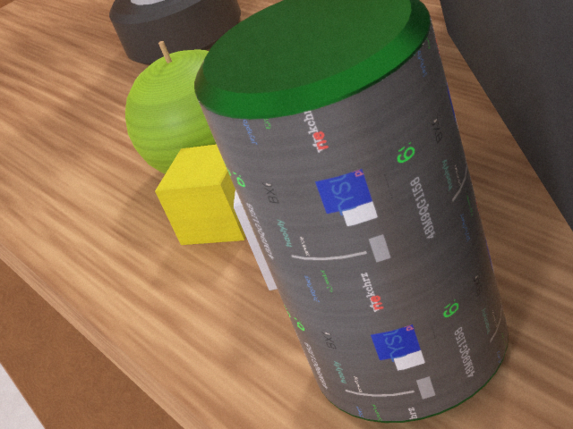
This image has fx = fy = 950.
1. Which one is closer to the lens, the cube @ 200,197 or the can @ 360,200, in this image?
The can
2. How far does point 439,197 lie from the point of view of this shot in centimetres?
25.5 cm
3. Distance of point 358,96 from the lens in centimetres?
22.9 cm
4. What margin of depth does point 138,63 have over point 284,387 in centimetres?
27.3 cm
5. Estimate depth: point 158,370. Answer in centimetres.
35.4 cm
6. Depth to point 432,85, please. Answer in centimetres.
24.4 cm
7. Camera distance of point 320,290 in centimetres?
26.5 cm
